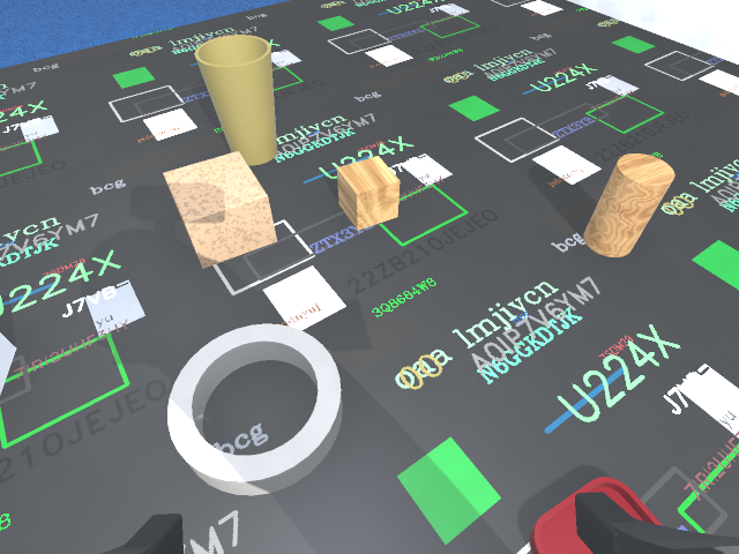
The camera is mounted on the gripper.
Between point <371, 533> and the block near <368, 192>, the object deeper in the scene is the block near <368, 192>.
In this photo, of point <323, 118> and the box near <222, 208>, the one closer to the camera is the box near <222, 208>.
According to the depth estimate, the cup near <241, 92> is 16.4 in from the camera.
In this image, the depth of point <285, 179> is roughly 18.4 in.
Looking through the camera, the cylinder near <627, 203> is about 14.0 in away.
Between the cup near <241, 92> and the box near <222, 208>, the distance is 4.9 in.
